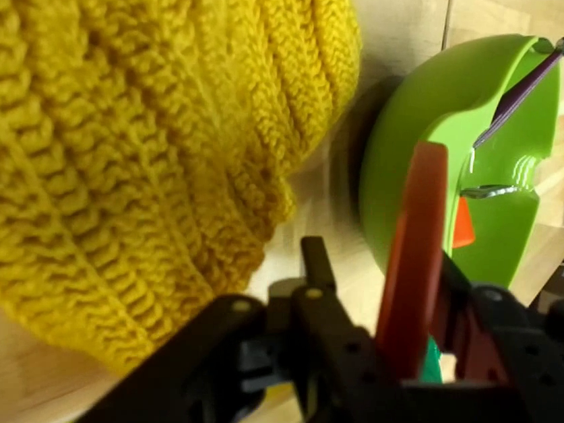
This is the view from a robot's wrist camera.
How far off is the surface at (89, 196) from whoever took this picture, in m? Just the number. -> 0.14
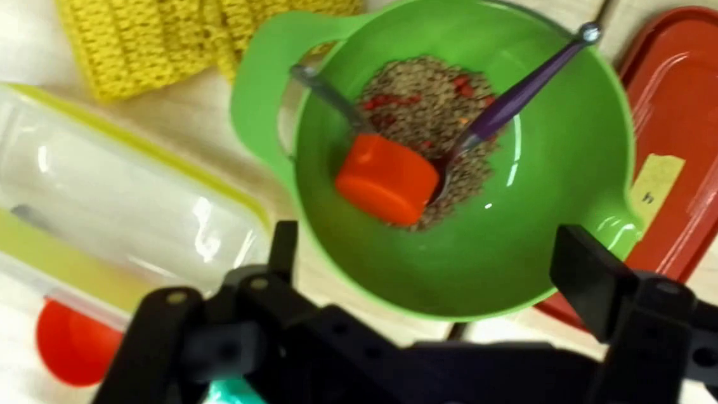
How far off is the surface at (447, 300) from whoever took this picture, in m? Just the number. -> 0.30
